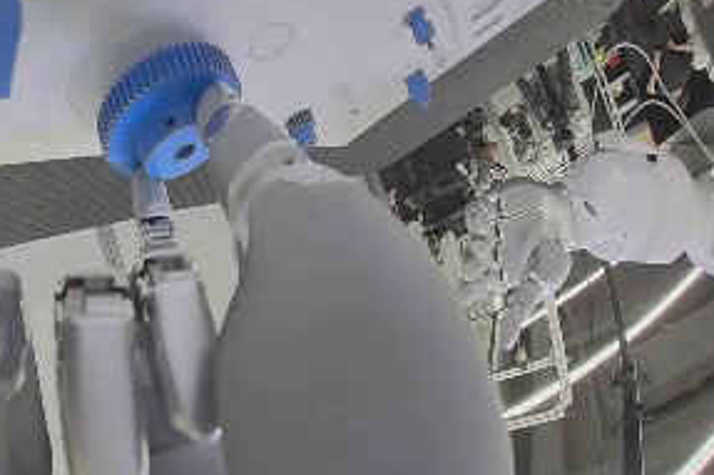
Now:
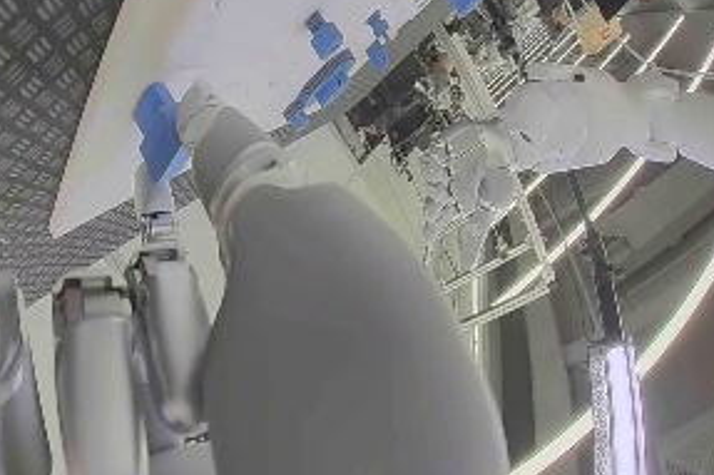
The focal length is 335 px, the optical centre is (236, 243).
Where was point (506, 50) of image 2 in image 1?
[561, 143]
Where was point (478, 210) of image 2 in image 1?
[525, 281]
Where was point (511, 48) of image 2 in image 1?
[567, 142]
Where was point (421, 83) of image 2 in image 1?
[464, 165]
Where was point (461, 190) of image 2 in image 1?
[508, 256]
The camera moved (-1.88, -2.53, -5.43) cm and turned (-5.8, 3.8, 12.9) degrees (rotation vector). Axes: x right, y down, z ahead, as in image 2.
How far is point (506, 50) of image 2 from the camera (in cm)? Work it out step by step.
Match in image 1: (561, 143)
Lens distortion: too large to triangulate
Depth ~ 61.5 cm
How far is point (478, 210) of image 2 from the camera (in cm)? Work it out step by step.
Match in image 1: (525, 281)
Lens distortion: too large to triangulate
Depth ~ 32.5 cm
